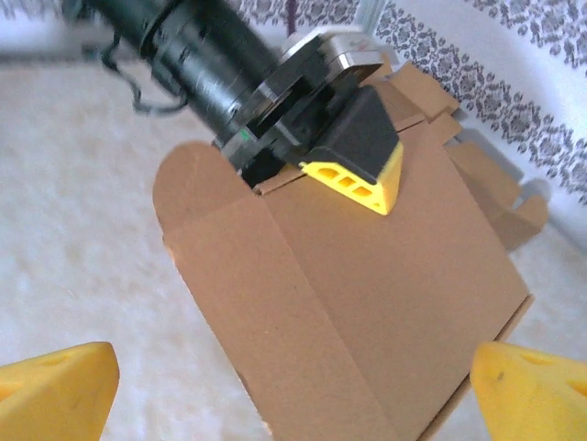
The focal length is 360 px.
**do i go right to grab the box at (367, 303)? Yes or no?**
yes

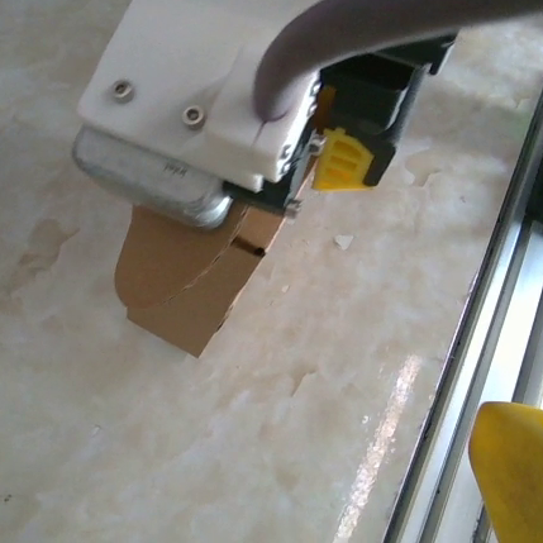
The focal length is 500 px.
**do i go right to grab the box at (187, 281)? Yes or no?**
no

